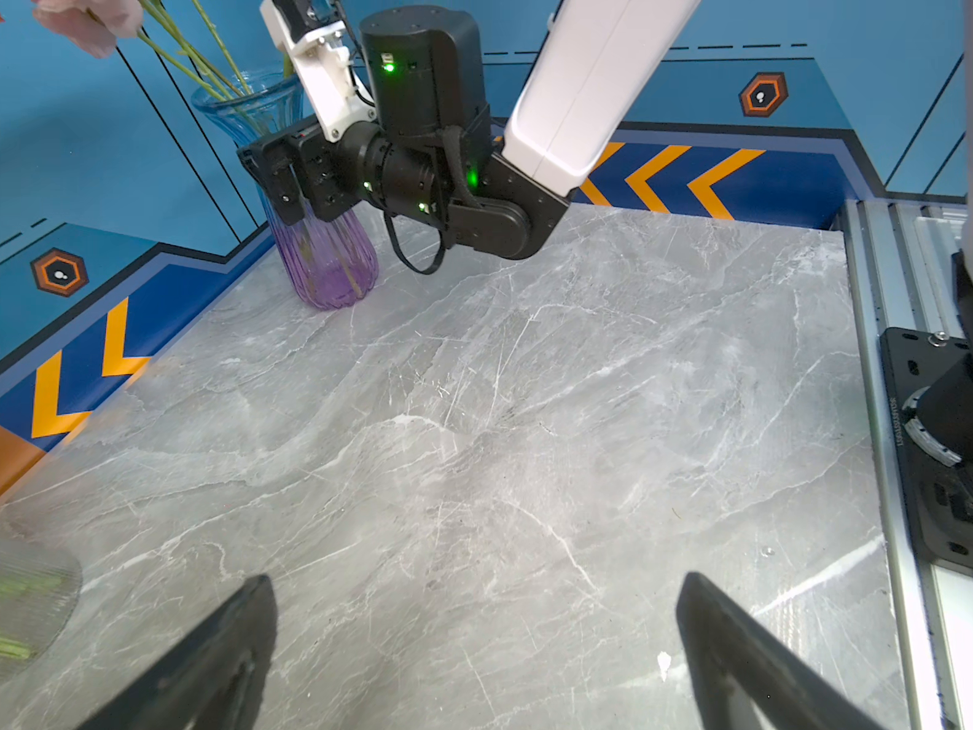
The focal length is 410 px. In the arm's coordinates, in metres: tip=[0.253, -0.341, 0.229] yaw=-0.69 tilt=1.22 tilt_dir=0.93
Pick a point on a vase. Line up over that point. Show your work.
Vase: at (327, 252)
Spot straight below the gripper: (523, 706)
Offset right in the image ≈ -0.182 m
Offset up in the image ≈ 0.372 m
Image right, in the arm's axes = (cos(yaw), sin(yaw)) = (cos(-0.69), sin(-0.69)) = (0.771, -0.637)
Image up, in the arm's axes = (-sin(yaw), cos(yaw)) = (0.637, 0.771)
Move = offset right × image right + offset up × image up = -0.182 × (0.771, -0.637) + 0.372 × (0.637, 0.771) = (0.097, 0.403) m
Goal = tip + move = (0.253, -0.341) + (0.097, 0.403) = (0.350, 0.062) m
Distance to move = √(0.097² + 0.403²) = 0.415 m
Lined up before the move (within 0.02 m)? 0.415 ≥ 0.02, so no
